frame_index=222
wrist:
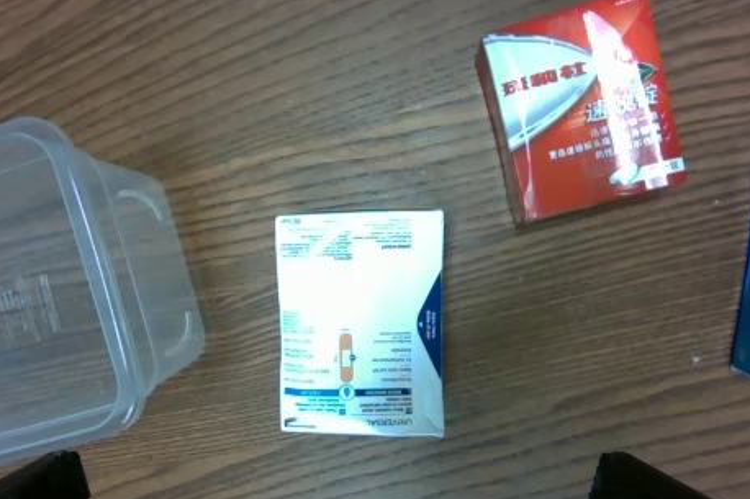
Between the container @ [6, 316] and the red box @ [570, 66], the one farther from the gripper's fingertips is the container.
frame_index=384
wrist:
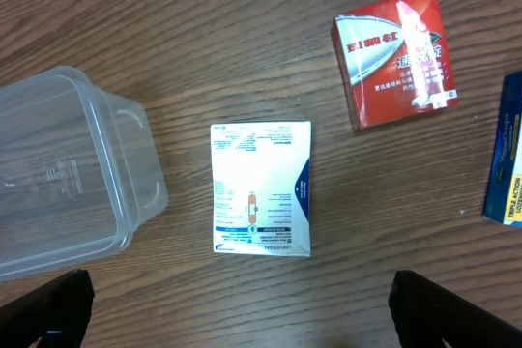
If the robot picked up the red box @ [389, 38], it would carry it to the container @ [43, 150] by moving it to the left in the frame.
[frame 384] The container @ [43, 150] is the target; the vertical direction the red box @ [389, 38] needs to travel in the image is down.
